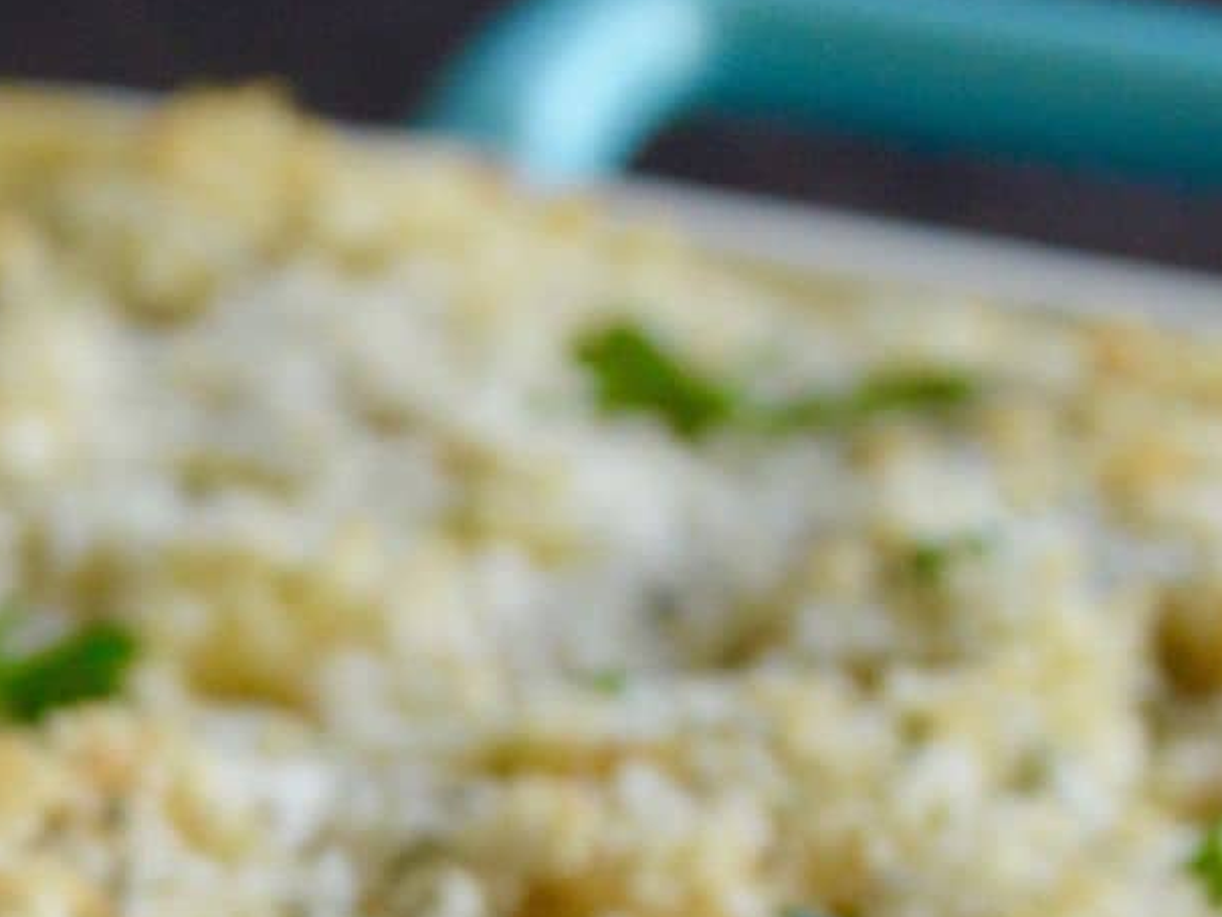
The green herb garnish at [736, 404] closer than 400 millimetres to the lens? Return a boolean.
False

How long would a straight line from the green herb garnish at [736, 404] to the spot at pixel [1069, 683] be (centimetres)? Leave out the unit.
5.9

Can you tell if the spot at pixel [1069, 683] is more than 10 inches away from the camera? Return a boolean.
True

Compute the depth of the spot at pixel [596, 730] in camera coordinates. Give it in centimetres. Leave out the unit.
52.4

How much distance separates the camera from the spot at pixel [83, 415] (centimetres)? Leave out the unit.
57.1

